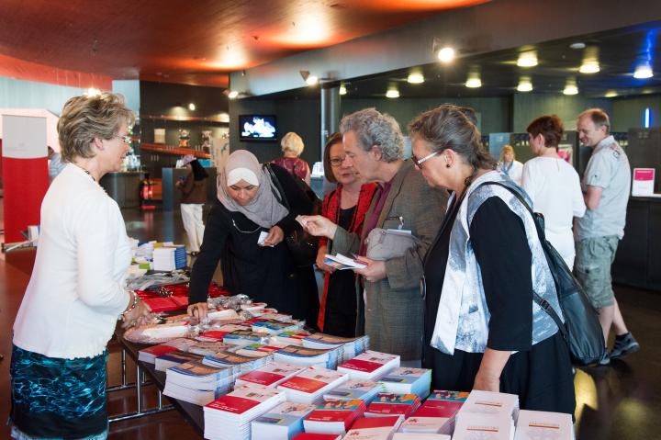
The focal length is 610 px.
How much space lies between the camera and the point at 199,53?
41.5 ft

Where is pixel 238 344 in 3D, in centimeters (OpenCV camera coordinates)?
(-33, 44, 215)

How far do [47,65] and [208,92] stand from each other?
5135mm

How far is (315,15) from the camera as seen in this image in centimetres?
866

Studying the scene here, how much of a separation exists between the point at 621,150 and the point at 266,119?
1136cm

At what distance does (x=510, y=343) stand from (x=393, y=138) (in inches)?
42.0

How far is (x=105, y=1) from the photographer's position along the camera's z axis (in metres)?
8.33

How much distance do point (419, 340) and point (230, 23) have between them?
8.15 meters

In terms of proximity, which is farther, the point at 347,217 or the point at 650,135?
the point at 650,135

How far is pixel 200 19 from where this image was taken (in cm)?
928

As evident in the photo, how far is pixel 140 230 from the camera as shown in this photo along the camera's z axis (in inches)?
494

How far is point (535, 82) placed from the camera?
11.1 m

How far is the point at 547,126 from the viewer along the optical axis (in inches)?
173

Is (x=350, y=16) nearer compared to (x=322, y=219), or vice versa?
(x=322, y=219)

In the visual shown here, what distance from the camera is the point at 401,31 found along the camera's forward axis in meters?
9.27

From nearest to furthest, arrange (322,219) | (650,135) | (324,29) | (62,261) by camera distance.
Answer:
(62,261) → (322,219) → (650,135) → (324,29)

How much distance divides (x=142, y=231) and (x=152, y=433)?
922cm

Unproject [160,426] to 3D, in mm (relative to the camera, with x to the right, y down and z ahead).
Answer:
(-988, 1199, 3525)

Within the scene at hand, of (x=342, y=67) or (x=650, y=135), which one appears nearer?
(x=650, y=135)

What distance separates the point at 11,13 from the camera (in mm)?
9617

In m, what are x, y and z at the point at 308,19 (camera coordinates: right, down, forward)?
(-0.33, -2.96, 9.00)

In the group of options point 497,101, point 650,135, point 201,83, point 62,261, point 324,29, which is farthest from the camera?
point 201,83

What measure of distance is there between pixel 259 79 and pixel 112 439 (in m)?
11.6
